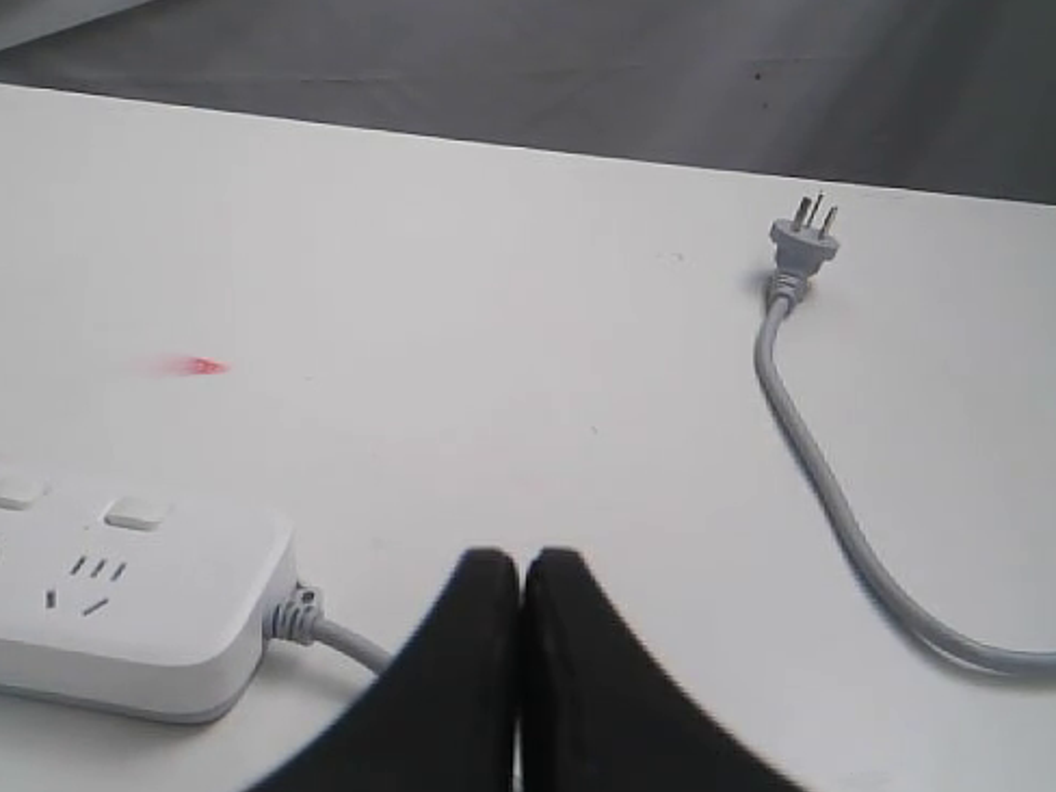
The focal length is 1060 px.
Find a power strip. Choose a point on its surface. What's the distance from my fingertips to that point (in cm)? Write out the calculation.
Where the fingertips would meet: pixel (520, 681), depth ≈ 12.0 cm
Power strip: pixel (78, 589), depth ≈ 30.4 cm
Ahead = object depth − fingertip depth = 30.4 − 12.0 = 18.4 cm
Right of the fingertips ≈ -12.3 cm
Down from the fingertips ≈ 2.5 cm
Total distance = √(ahead² + right² + down²) = √(18.4² + (-12.3)² + 2.5²) = 22.3 cm
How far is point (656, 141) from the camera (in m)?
1.225
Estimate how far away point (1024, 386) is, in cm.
48.4
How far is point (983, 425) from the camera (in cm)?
45.7
